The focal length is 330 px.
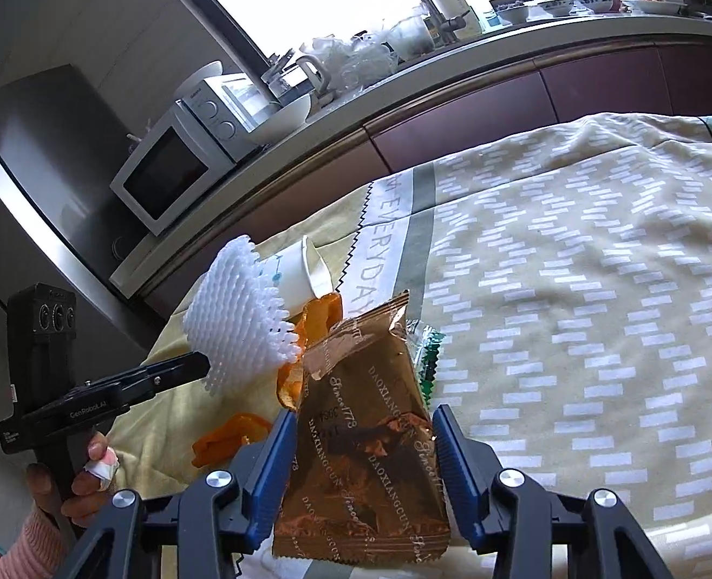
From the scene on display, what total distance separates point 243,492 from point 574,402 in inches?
4.60

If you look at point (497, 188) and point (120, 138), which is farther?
point (120, 138)

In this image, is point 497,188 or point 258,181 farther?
point 258,181

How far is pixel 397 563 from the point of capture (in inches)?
3.41

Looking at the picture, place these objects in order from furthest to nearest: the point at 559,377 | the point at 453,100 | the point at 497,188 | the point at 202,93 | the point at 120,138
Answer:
1. the point at 120,138
2. the point at 202,93
3. the point at 453,100
4. the point at 497,188
5. the point at 559,377

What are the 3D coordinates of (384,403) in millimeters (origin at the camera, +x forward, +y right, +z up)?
(113, 10, -40)

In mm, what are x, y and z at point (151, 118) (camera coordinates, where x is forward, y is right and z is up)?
(891, -704, 626)

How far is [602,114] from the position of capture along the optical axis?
7.99 inches

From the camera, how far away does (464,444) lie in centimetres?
8.5

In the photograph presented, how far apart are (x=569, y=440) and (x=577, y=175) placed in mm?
185

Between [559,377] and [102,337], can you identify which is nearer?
[559,377]

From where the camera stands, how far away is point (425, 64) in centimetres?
46.2

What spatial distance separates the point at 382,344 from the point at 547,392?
69mm

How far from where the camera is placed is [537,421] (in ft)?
0.344

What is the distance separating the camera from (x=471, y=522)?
0.061 m

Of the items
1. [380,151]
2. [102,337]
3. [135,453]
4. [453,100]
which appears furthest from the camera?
[102,337]

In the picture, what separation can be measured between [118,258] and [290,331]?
909mm

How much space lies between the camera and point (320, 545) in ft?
0.331

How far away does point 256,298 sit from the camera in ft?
0.599

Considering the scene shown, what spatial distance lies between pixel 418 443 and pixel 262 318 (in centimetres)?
11.5

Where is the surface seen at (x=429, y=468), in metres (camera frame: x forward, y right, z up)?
(0.095, 0.024, -0.058)

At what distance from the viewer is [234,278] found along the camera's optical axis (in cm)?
18.7

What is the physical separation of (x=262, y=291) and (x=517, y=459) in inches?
6.10
